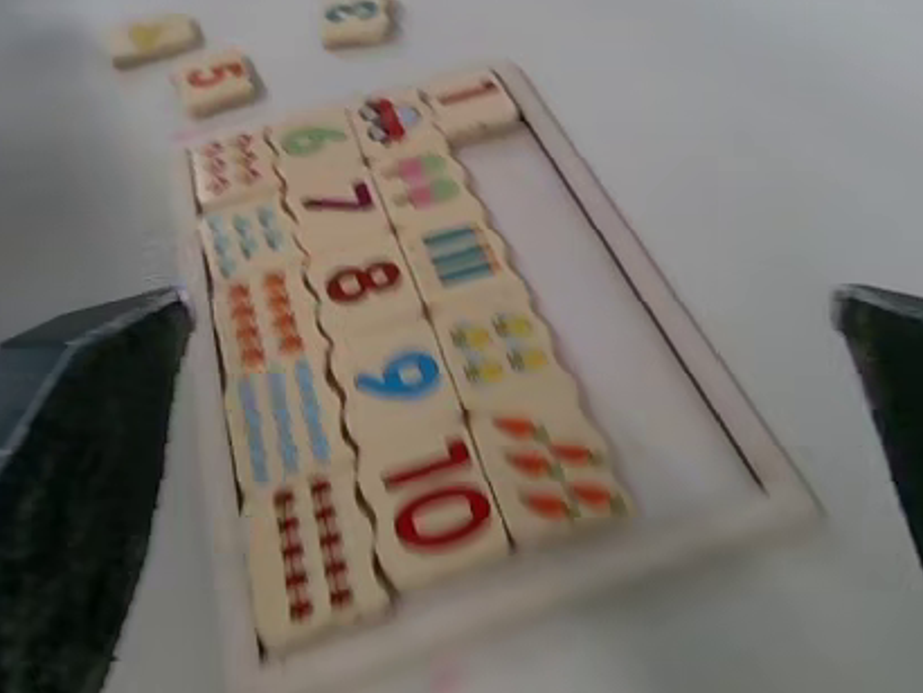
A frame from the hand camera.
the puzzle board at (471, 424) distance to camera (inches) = 8.2
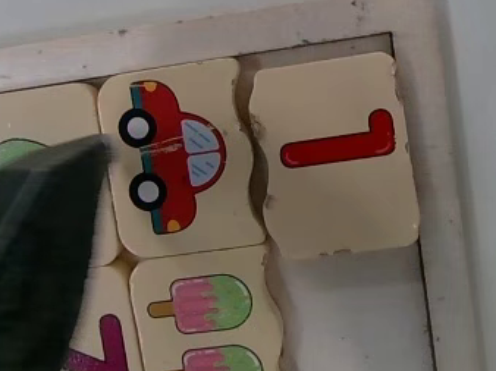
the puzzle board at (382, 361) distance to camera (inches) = 4.3
